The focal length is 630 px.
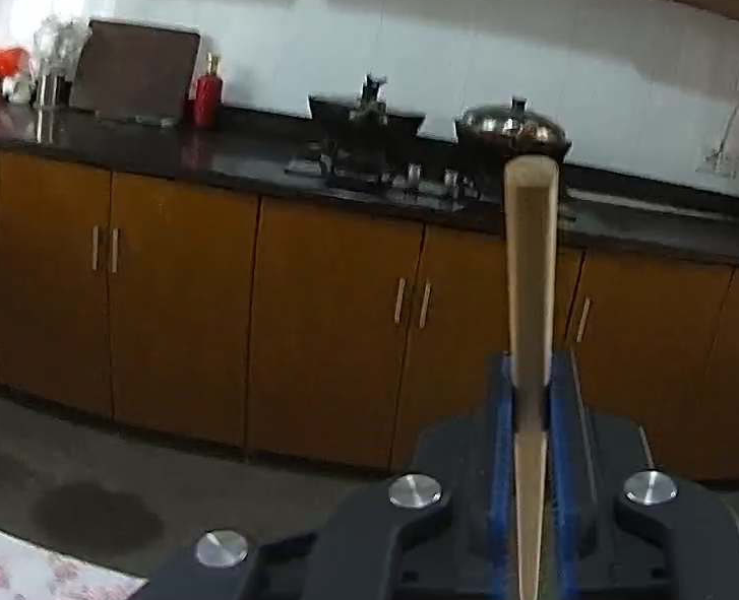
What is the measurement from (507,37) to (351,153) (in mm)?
654

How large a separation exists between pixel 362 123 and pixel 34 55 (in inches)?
47.97

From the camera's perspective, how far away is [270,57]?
1.826 m

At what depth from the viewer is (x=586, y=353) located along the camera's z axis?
4.858ft

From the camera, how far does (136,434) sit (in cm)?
166.9

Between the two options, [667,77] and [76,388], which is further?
[667,77]

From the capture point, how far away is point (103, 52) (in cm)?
178.2

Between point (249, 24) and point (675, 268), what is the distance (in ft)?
4.722

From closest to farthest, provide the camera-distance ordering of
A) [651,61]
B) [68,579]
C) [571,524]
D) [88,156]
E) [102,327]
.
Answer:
[571,524] → [68,579] → [88,156] → [102,327] → [651,61]

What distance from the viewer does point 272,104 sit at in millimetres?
1869

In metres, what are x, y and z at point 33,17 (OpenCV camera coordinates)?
(-1.257, -0.905, 1.821)

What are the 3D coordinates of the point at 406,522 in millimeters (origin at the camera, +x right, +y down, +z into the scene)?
(3, 27, 73)

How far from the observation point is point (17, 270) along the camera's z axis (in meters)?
1.480

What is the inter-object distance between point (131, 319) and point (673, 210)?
5.484ft

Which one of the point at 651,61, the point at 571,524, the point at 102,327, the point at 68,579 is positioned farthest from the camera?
the point at 651,61

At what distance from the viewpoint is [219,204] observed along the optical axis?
1399 mm

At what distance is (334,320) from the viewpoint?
4.850ft

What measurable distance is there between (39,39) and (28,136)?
0.534m

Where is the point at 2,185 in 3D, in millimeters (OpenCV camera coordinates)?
(-977, -249, 1408)

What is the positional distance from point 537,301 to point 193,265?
142.9 cm

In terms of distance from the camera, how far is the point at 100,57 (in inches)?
70.25

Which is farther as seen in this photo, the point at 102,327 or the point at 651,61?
the point at 651,61

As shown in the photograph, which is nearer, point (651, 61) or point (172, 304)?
point (172, 304)
